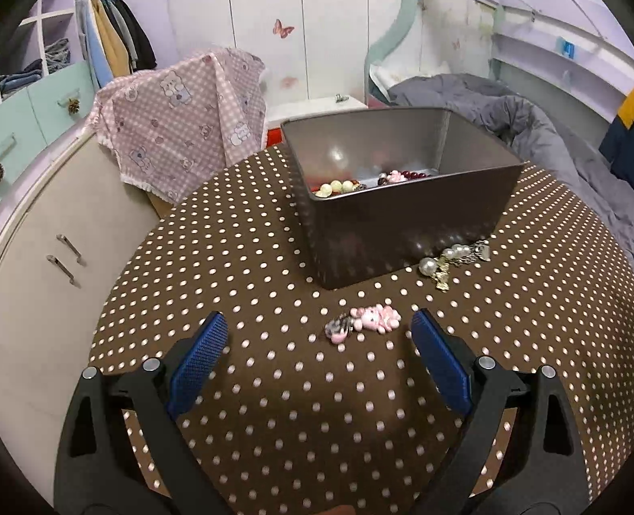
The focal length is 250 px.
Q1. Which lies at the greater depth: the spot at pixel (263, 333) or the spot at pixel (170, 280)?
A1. the spot at pixel (170, 280)

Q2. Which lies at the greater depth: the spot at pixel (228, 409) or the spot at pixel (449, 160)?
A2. the spot at pixel (449, 160)

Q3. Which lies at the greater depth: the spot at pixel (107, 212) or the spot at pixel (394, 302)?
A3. the spot at pixel (107, 212)

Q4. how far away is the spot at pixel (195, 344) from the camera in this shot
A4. 8.5 centimeters

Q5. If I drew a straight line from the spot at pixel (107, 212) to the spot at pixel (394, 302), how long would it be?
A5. 85.6 centimeters

